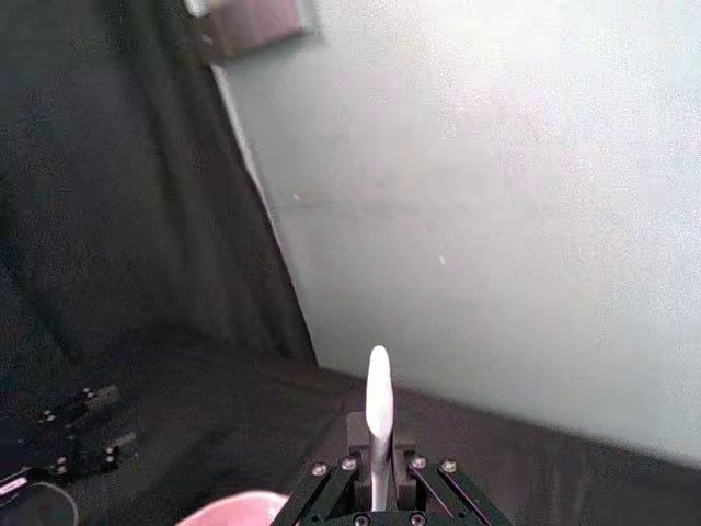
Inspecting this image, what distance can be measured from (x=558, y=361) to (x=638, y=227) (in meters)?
0.287

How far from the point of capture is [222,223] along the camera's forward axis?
985 mm

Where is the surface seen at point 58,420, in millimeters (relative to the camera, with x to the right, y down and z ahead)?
(-323, 173, 473)

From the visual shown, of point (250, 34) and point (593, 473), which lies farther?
point (250, 34)

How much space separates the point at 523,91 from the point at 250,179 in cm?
59.3

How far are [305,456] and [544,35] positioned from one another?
614 millimetres

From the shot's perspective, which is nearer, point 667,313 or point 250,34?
point 667,313

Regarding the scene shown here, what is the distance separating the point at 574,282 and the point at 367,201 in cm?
39.4

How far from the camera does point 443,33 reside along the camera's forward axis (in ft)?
2.064

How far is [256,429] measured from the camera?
571 mm

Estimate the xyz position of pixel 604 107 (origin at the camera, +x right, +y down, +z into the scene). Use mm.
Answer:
(335, -206, 563)

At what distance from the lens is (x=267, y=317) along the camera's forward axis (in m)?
1.082

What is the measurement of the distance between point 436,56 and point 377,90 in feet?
0.387

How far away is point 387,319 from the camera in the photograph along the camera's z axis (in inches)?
38.07

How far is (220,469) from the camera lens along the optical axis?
1.711 feet

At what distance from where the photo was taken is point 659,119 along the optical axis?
1.760ft

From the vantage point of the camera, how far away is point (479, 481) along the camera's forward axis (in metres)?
0.426

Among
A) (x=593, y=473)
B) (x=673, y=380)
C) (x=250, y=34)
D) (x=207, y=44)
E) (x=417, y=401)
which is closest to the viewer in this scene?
(x=593, y=473)

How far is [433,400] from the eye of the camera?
0.535 metres

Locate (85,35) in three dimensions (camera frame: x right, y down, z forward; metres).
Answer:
(-0.478, -0.414, 0.774)

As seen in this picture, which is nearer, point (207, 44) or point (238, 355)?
point (238, 355)

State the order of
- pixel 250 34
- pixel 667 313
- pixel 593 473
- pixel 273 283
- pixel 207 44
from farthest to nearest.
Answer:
pixel 273 283, pixel 207 44, pixel 250 34, pixel 667 313, pixel 593 473

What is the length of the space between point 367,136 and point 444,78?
175mm
